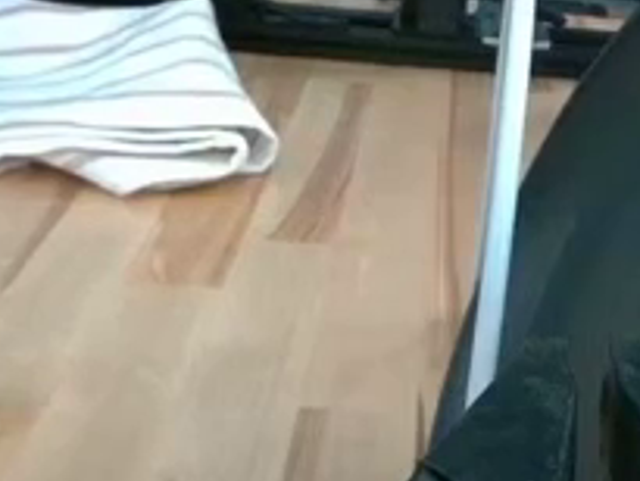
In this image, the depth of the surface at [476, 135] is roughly 24.9 inches.
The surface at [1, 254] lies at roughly 19.0 inches from the camera.
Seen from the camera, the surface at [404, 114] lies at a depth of 26.1 inches.
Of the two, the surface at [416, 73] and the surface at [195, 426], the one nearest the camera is the surface at [195, 426].
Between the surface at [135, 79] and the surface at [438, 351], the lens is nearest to the surface at [438, 351].
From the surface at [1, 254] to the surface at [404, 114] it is 10.9 inches.
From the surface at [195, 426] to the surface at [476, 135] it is 12.6 inches.
